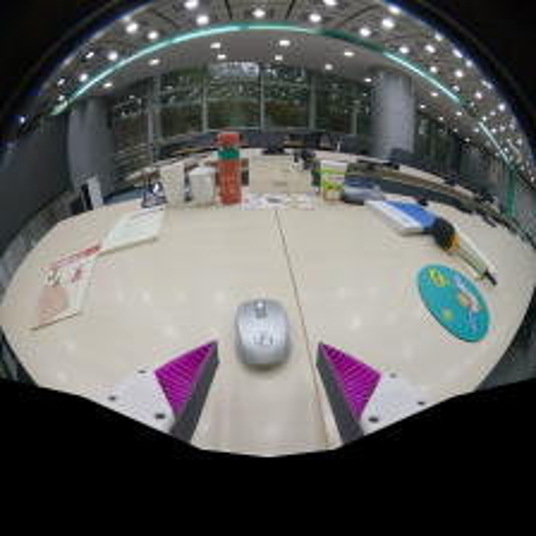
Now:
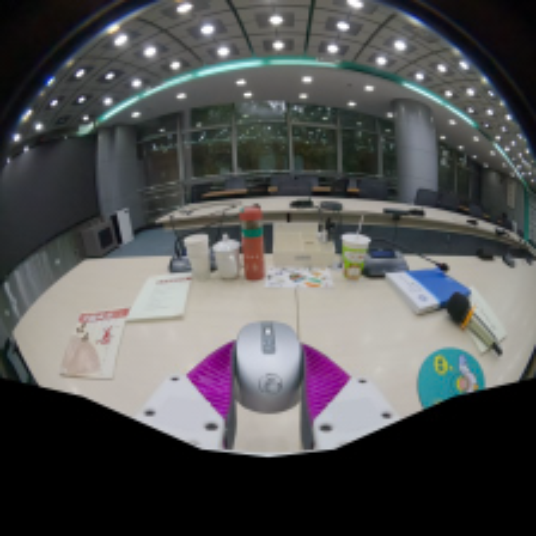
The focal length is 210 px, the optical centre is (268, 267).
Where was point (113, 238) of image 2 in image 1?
[84, 206]
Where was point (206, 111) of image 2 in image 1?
[177, 75]
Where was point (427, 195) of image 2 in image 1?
[401, 154]
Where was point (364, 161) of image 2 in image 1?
[338, 122]
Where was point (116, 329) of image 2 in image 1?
[87, 264]
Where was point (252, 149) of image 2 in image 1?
[221, 110]
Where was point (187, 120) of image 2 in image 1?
[158, 85]
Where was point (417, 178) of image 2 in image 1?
[392, 139]
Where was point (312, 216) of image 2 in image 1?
hidden
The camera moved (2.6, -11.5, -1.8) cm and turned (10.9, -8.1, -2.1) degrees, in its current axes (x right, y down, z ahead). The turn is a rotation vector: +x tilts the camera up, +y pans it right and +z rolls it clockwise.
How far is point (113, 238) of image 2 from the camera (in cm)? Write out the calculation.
Same point in image 1: (84, 206)
Lens distortion: too large to triangulate
Depth by eye ≈ 344.7 cm
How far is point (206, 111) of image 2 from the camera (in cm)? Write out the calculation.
Same point in image 1: (177, 75)
Lens distortion: too large to triangulate
Depth by eye ≈ 402.7 cm
